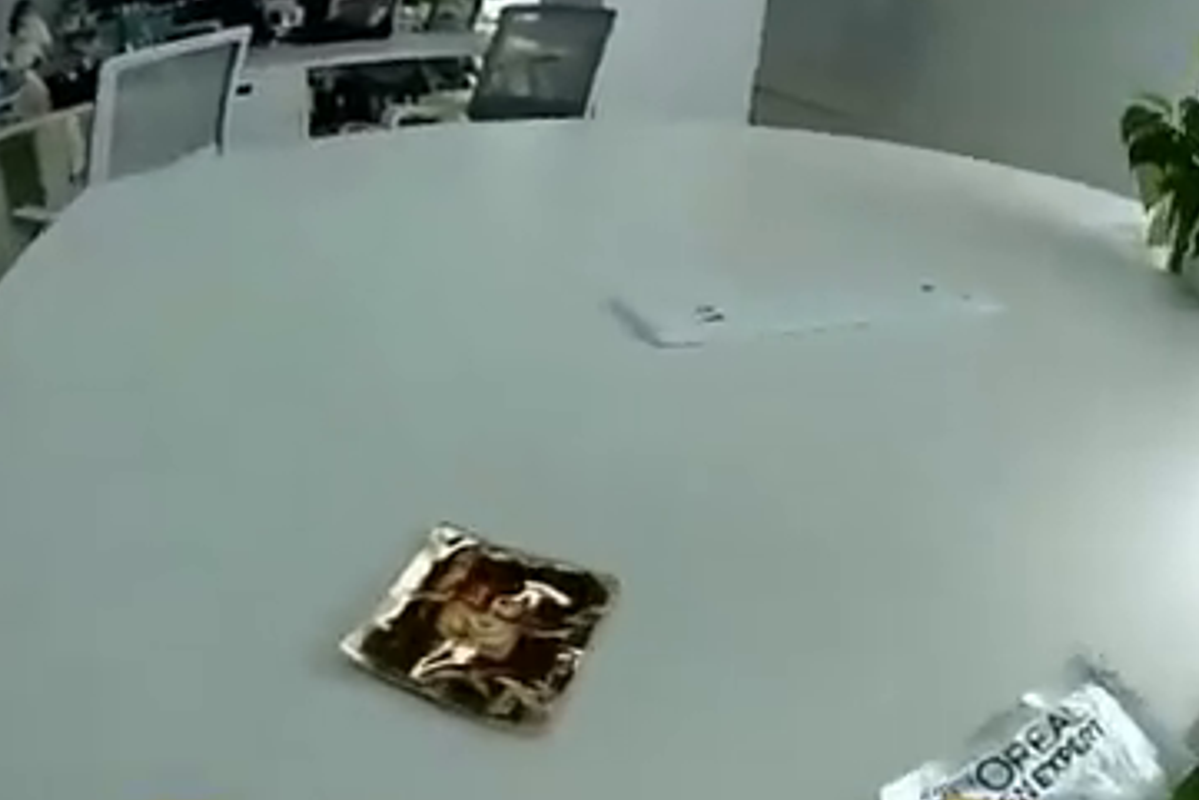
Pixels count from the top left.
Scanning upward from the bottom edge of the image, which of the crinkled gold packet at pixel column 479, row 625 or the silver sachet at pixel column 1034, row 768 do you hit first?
the silver sachet
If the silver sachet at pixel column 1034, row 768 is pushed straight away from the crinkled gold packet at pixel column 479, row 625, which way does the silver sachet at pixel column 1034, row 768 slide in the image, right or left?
right
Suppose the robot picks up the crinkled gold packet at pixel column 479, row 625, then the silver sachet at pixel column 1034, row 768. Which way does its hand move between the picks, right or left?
right
